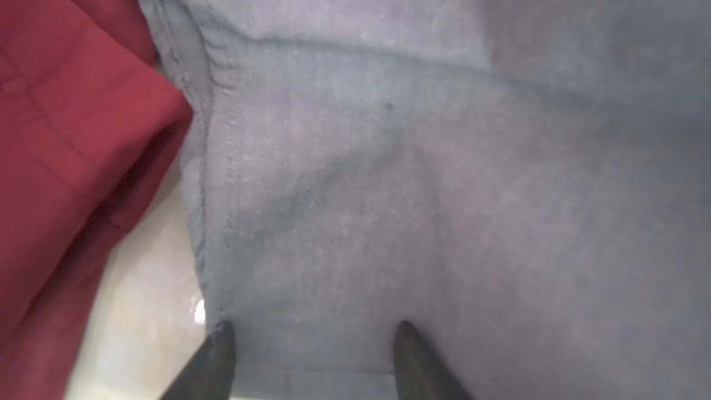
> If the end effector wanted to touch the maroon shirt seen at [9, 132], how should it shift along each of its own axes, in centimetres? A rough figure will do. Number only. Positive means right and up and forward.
(-7, 6, 1)
